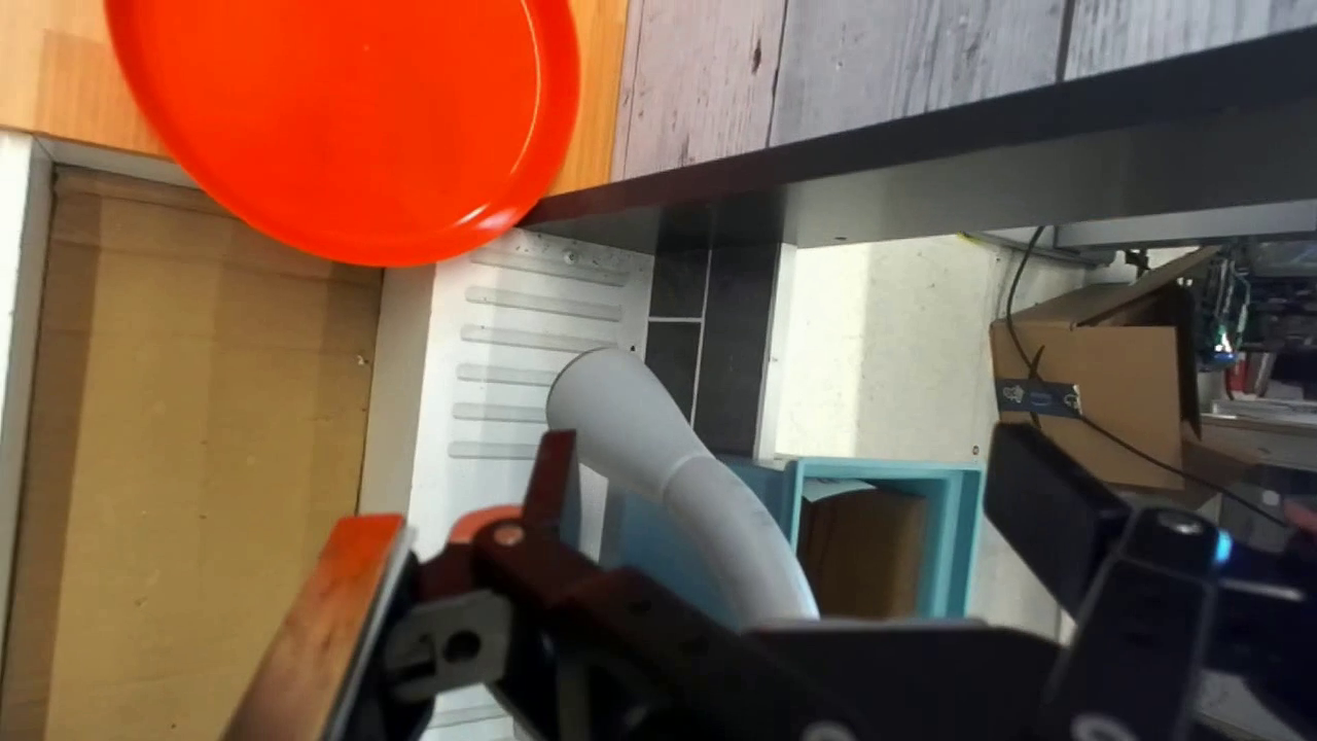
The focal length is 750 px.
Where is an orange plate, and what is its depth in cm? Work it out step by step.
Position in the image: (341, 114)
Edges: (150, 133), (572, 133)
Apparent size = 572 - 150 = 422 px
Actual size ≈ 16.6 cm
Distance = focal length · actual size / apparent size = 750 · 16.6 / 422 = 29.5 cm
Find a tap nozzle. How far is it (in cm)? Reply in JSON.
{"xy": [660, 453], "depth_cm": 23.4}
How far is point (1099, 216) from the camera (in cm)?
21.4
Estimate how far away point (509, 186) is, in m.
0.347
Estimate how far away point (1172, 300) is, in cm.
165.3
